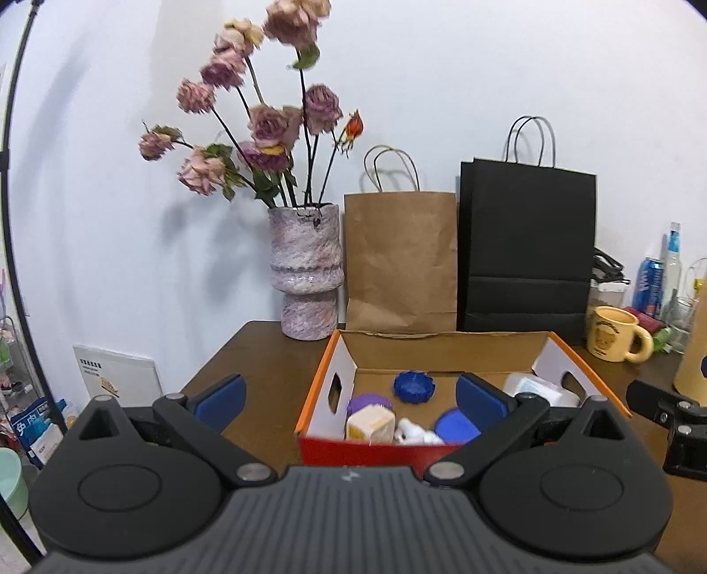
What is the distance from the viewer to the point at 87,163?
25.80 inches

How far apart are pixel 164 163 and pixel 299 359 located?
1.839ft

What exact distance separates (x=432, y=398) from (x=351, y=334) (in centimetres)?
14.7

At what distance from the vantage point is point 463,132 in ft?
1.852

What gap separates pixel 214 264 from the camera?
705mm

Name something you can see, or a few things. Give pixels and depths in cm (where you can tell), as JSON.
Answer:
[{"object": "vase", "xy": [306, 273], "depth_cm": 55.3}, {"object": "purple cap", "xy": [370, 399]}, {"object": "brown tabletop", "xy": [265, 367], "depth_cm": 51.2}, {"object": "blue ridged lid", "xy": [414, 386], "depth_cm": 41.1}, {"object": "open cardboard box", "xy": [442, 353], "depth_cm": 46.8}, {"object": "pale cube", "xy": [370, 426], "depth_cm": 31.2}]

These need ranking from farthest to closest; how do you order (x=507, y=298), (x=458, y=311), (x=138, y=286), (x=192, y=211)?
(x=138, y=286), (x=192, y=211), (x=458, y=311), (x=507, y=298)

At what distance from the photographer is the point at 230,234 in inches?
26.79

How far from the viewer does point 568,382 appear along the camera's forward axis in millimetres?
358

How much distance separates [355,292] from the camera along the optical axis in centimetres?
63.3

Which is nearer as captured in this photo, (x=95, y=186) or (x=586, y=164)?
(x=586, y=164)

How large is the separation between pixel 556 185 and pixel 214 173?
564 mm

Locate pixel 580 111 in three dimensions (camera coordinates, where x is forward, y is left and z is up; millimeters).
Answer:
(506, -501, 401)

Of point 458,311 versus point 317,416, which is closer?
point 317,416

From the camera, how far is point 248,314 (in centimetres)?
73.2

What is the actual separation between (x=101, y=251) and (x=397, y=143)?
32.55 inches

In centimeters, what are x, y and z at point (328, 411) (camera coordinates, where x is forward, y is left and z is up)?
(33.4, 2.5, -12.4)

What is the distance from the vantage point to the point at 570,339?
537mm
